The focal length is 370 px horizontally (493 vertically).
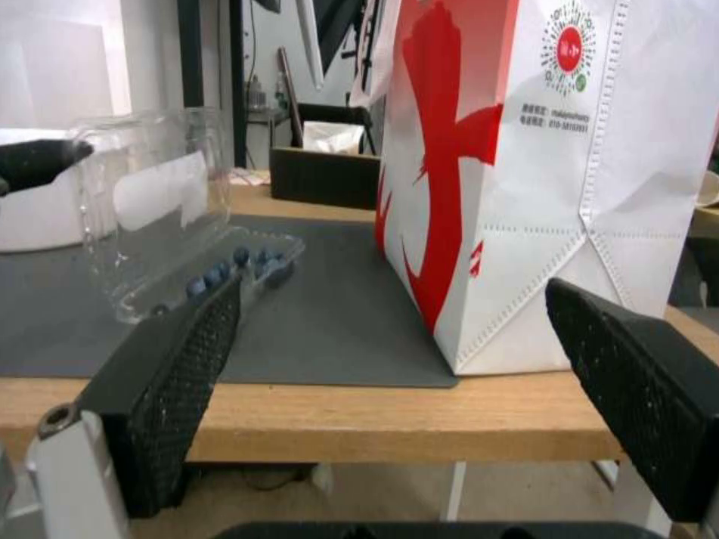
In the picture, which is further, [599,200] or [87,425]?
[599,200]

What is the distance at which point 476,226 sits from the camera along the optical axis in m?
0.246

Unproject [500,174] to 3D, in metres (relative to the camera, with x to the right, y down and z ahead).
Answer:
(0.092, -0.047, 0.239)

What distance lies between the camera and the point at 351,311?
14.59 inches

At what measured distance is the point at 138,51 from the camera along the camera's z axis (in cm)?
79.3

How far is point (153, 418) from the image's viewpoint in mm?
70

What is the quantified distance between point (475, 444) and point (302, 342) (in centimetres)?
15.6

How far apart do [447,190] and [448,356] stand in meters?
0.096

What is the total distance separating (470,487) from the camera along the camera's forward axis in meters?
1.226

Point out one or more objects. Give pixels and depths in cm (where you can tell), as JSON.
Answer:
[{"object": "bag", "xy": [519, 163], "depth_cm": 23.9}, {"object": "white label", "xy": [159, 189]}]

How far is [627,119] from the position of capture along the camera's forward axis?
0.246 m

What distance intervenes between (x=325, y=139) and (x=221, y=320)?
2.261 ft

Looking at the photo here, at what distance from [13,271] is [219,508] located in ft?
2.860

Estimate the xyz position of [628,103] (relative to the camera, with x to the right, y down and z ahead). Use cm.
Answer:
(18.2, -8.4, 24.4)

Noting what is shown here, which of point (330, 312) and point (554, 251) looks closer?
point (554, 251)

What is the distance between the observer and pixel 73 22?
689mm

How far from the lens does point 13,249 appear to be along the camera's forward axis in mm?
430

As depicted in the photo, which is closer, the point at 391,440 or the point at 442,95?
the point at 391,440
